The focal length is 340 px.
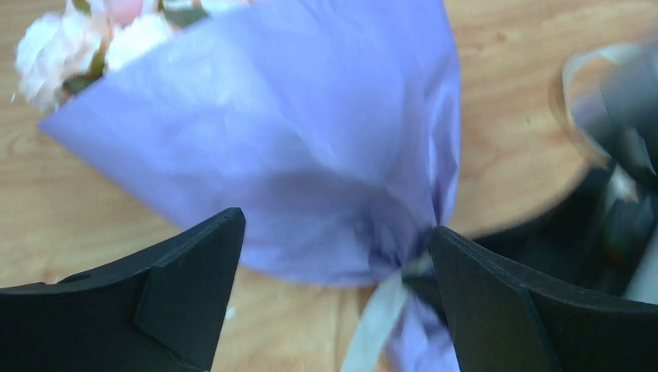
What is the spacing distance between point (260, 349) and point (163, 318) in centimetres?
18.0

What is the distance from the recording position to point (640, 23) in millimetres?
370

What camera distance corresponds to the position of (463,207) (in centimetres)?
29.4

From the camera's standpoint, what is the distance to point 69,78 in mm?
172

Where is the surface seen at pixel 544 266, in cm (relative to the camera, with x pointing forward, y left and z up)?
(15.6, -9.8, -3.6)

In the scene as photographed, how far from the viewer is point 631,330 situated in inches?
1.90

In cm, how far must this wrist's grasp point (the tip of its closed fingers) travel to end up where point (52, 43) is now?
17.2

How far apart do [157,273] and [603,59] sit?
0.454 meters

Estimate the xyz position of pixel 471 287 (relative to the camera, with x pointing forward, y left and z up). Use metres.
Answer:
(0.104, -0.043, -0.031)

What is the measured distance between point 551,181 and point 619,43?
0.188 metres

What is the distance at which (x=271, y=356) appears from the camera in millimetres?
245

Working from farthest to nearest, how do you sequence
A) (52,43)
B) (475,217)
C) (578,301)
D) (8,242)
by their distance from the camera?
(475,217)
(8,242)
(52,43)
(578,301)

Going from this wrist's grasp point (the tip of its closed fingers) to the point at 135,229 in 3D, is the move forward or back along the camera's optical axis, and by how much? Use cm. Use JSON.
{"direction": "forward", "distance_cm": 8.8}

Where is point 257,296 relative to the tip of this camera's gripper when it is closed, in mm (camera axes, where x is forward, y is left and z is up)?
(99, 57, -61)

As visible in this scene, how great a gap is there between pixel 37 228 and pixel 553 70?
46.3 cm

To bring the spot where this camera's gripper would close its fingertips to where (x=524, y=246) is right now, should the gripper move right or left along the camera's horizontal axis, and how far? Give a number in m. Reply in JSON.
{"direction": "right", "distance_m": 0.093}

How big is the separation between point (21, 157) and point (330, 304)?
0.796ft

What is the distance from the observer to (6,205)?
22.4 centimetres

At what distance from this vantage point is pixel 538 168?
0.316 meters

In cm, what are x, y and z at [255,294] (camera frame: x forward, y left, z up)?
(24.9, 5.9, -7.9)

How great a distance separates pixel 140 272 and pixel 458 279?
0.097 metres

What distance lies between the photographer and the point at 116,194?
0.780 feet

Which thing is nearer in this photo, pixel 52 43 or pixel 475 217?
pixel 52 43

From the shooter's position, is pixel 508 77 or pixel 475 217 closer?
pixel 475 217

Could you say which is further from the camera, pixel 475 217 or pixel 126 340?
pixel 475 217

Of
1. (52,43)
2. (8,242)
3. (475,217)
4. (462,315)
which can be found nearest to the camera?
(462,315)

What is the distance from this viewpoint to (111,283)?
0.224 ft
